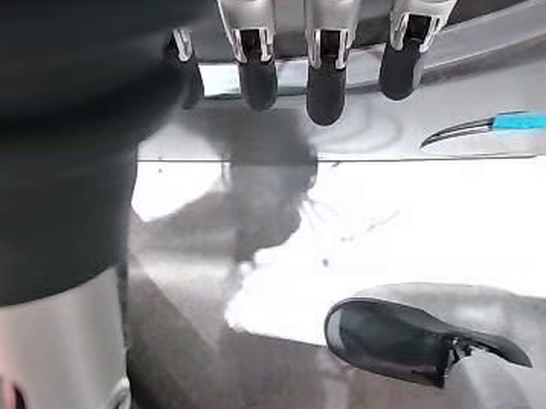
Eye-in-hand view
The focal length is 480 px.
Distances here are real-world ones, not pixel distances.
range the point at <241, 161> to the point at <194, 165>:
6.4 centimetres.
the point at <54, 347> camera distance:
8.1 centimetres.
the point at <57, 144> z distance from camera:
5.8 centimetres.
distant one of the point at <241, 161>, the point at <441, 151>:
The point at <241, 161>.
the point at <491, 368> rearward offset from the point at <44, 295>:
20.5 centimetres.
